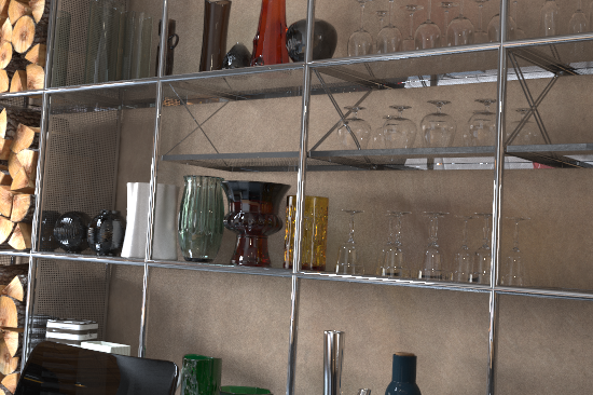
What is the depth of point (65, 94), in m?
3.468
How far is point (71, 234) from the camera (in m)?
3.265
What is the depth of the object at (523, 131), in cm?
246.0
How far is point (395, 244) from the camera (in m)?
2.458
